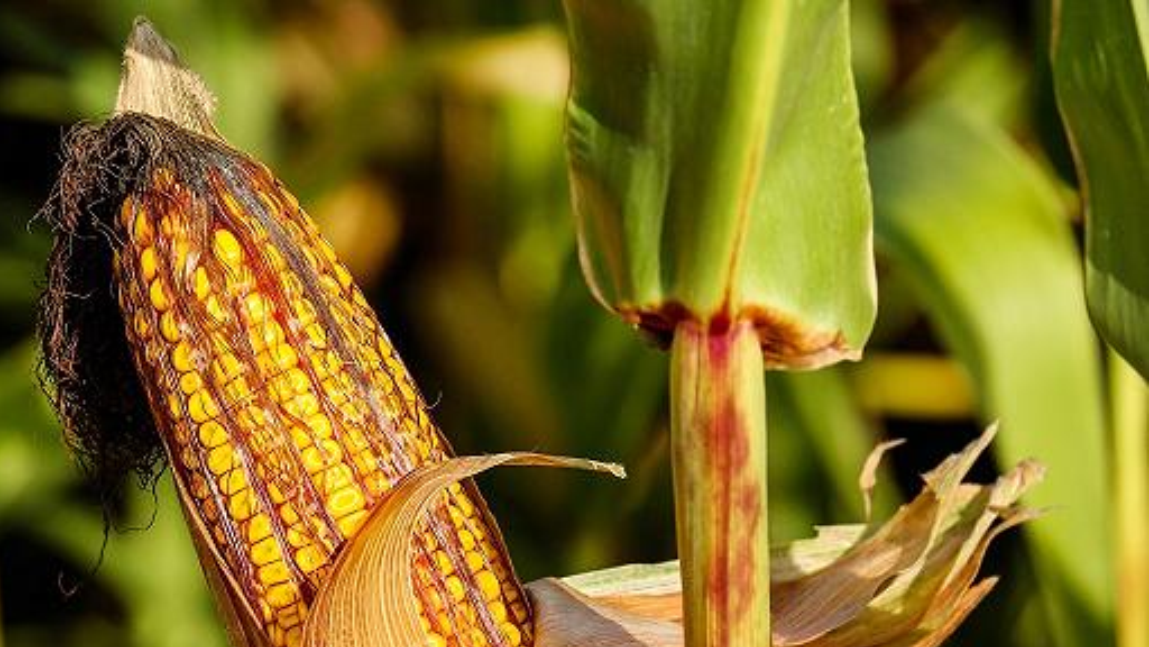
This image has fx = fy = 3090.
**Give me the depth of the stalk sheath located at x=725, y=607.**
68.8 centimeters from the camera.

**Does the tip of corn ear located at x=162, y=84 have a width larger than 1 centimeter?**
Yes.

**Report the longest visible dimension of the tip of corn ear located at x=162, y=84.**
I'd guess 3.2 centimeters.

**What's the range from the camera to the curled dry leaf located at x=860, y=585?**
Estimated at 78.5 centimeters.

